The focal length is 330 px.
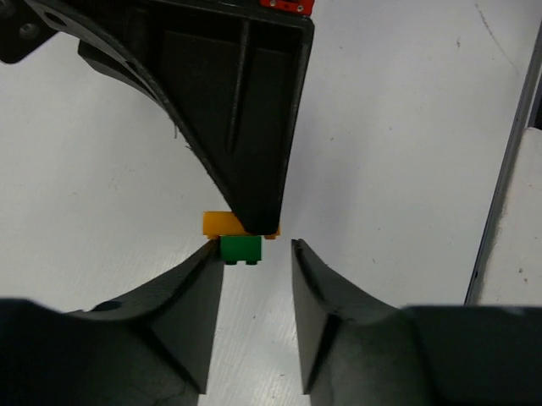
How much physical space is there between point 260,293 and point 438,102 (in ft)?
0.947

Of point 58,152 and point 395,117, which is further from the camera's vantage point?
point 395,117

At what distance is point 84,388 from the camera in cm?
4.7

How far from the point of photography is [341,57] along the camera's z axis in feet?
1.199

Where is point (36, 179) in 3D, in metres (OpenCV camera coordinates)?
(-0.228, -0.025, 0.321)

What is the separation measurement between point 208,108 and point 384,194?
0.892ft

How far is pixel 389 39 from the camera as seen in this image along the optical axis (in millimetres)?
373

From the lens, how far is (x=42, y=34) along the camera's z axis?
0.160 meters

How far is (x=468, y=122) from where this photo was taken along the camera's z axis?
1.225ft

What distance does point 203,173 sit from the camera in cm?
33.7

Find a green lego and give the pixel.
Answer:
(241,249)

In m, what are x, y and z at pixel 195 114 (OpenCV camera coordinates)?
(-0.029, -0.035, 0.127)

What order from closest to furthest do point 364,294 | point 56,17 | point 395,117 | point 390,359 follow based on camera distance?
point 390,359
point 364,294
point 56,17
point 395,117

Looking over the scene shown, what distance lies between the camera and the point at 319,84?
1.180 ft

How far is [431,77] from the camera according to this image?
1.228 feet

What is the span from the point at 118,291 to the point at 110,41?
26.6 centimetres

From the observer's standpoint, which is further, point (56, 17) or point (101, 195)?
point (101, 195)

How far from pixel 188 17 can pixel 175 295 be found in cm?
9.5
